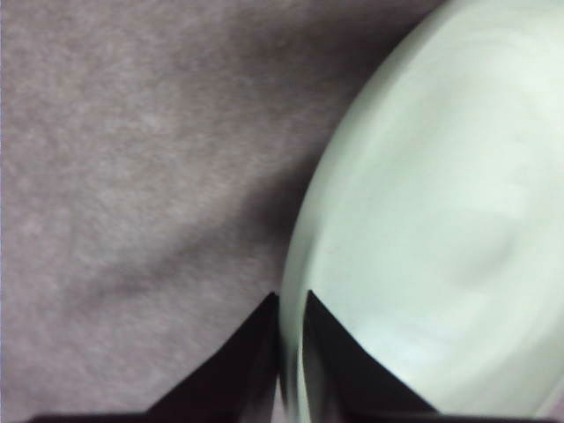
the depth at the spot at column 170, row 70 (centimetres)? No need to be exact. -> about 12 centimetres
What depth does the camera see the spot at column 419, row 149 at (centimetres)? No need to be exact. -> about 15 centimetres
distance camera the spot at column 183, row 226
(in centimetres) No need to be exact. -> about 14 centimetres
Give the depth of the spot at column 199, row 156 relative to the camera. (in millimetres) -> about 131 millimetres
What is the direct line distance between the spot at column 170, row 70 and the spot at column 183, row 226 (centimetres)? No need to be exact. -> about 5 centimetres
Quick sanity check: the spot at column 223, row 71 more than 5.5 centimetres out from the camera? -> yep
